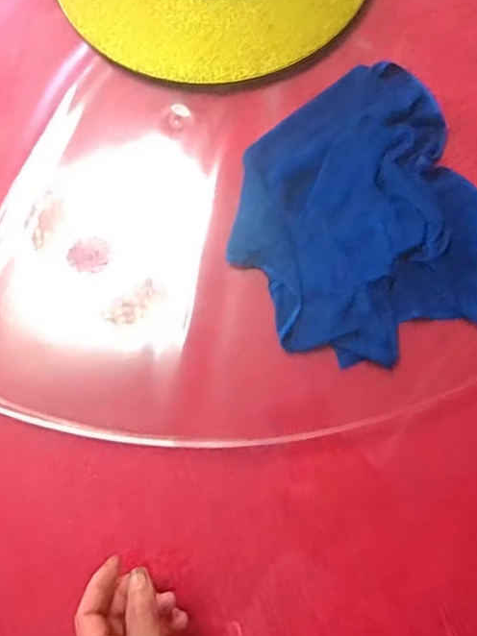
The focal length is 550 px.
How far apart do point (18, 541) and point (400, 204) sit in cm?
45.8

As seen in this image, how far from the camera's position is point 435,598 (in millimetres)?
492

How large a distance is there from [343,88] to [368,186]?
0.112 meters

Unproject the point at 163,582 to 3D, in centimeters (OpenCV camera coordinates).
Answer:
(-6.1, 21.3, 50.2)

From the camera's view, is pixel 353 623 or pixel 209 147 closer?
pixel 353 623

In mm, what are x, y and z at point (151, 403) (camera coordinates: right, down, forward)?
(-78, 73, 528)

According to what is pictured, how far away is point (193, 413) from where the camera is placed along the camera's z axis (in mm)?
523

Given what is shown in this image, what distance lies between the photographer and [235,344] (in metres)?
0.533

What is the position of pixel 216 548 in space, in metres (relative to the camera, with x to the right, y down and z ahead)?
(-0.017, 0.189, 0.506)

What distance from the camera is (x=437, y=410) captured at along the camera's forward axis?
0.514 m

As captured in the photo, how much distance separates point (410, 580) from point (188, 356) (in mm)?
265

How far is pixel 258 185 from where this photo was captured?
0.534 meters

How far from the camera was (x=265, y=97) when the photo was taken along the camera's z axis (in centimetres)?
56.7

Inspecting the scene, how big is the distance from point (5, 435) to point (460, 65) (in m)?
0.582

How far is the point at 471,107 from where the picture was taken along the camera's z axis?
1.783ft

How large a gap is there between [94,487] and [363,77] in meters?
0.467

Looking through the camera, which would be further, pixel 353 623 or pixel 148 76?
pixel 148 76

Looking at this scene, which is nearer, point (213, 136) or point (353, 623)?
point (353, 623)

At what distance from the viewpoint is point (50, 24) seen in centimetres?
59.8

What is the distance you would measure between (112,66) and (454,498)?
546 millimetres

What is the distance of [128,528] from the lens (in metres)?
0.513
